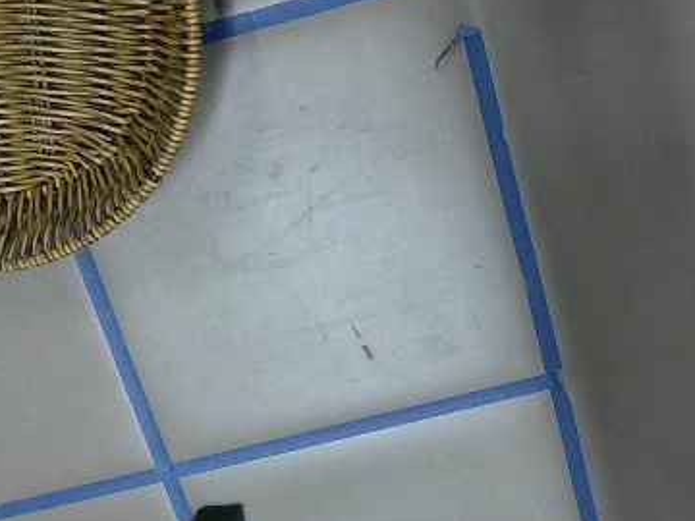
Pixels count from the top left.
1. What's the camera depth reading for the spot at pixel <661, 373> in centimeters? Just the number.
49.7
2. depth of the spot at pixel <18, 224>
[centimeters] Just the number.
48.6
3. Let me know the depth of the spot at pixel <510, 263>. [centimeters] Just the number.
48.6
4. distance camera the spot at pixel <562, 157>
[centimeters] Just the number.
46.6
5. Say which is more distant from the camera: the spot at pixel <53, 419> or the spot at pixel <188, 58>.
spot at pixel <53, 419>
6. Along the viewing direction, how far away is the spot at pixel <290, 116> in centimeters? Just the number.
47.4
